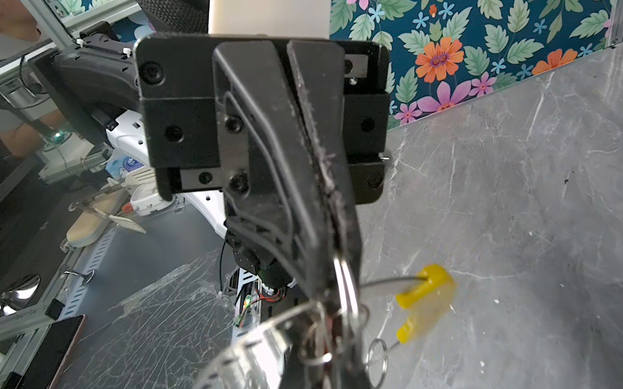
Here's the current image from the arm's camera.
The distance from the camera to pixel (218, 59) is 3.9 in.
The scene depth at pixel (601, 19) is 24.4 in.
Pixel (87, 359) appears at a camera distance of 22.1 in.
When pixel (454, 157) and pixel (69, 311) are compared by distance to the camera, the closer is pixel (454, 157).
Seen from the camera, pixel (493, 205) lies at a depth of 18.6 in.
